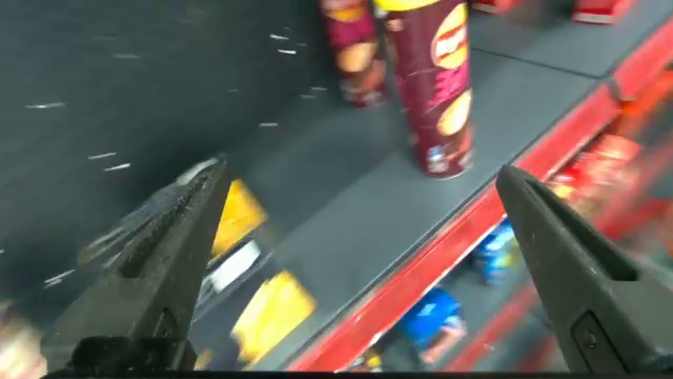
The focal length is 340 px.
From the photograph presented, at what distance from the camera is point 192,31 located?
1.248 ft

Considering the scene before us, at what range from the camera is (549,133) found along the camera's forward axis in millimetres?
394

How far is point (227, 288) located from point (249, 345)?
0.07 m

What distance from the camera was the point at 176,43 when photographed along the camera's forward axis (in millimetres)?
378

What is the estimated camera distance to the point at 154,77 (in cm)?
38.3

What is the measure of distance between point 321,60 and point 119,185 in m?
0.32

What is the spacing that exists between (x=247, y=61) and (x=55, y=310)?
40.6 centimetres

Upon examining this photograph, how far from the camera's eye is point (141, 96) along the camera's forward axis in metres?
0.39

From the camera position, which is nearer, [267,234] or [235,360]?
[235,360]

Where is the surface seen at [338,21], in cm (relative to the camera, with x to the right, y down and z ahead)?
(0.4, -21.5, 42.7)

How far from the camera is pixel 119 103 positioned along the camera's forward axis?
0.38m

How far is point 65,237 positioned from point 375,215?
379 mm

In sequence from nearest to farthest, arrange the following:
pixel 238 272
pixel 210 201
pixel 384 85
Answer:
1. pixel 210 201
2. pixel 238 272
3. pixel 384 85

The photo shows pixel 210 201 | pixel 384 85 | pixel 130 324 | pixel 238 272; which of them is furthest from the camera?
pixel 384 85

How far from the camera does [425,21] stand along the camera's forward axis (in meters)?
0.26

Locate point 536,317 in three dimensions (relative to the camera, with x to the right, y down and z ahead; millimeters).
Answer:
(398, 238, 681)

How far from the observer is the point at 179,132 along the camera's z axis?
43.3 centimetres

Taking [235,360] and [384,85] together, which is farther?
[384,85]

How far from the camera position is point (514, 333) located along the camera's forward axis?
0.67m

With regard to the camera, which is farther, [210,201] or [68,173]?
[68,173]

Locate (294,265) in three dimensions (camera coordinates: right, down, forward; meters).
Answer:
(-0.043, 0.075, 0.376)

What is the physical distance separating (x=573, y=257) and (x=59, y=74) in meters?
0.43

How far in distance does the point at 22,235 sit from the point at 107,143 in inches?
5.65
